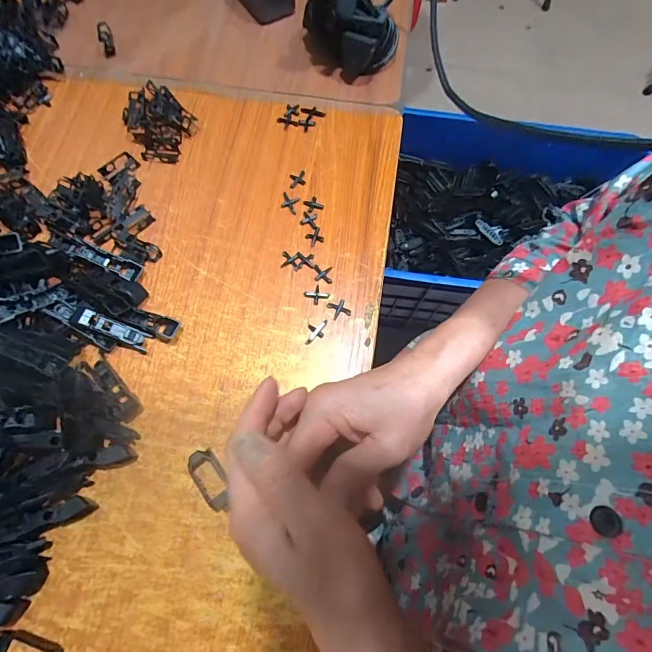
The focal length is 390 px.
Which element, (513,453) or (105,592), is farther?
(105,592)

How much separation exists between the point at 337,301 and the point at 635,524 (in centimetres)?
26.5

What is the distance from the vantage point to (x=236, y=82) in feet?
1.554

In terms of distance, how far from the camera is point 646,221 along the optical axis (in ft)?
0.673

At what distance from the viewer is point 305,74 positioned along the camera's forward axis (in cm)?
47.8

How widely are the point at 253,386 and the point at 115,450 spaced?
121 mm

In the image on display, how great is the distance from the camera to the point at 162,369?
0.355 m

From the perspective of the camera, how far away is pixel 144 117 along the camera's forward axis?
44.0cm

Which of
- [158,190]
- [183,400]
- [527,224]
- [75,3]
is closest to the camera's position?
[183,400]

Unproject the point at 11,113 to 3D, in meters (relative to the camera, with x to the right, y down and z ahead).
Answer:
(-0.363, -0.245, 0.448)

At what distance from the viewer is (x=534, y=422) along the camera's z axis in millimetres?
225

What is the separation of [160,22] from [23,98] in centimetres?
19.9

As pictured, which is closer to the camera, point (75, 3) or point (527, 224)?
point (75, 3)

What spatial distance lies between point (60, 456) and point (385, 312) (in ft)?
2.364

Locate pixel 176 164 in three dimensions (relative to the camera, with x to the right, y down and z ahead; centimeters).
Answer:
(-16.6, -17.9, 43.2)

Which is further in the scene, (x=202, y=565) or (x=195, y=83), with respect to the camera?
(x=195, y=83)

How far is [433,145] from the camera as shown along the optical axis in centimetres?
89.9

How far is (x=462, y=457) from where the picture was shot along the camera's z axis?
28.9cm

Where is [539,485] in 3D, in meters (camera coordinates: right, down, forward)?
(0.114, 0.085, 0.207)

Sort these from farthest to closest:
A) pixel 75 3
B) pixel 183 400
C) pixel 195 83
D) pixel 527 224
pixel 527 224
pixel 75 3
pixel 195 83
pixel 183 400

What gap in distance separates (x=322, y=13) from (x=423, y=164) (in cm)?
57.5

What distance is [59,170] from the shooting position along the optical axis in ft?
1.418

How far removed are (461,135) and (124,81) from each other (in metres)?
0.684
